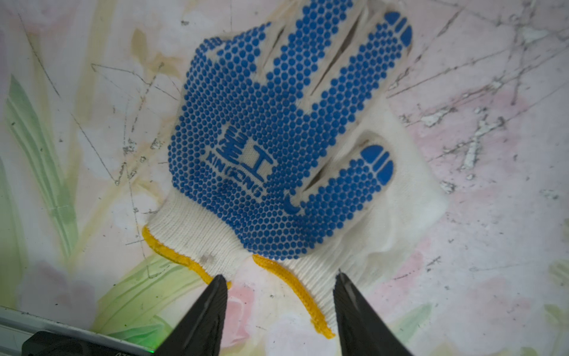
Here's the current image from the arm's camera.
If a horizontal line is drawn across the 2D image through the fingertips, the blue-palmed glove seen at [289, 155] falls above it.
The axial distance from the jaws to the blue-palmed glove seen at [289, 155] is 5 cm.
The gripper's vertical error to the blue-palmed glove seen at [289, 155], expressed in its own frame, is 4 cm up.
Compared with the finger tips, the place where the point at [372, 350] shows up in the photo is lower.
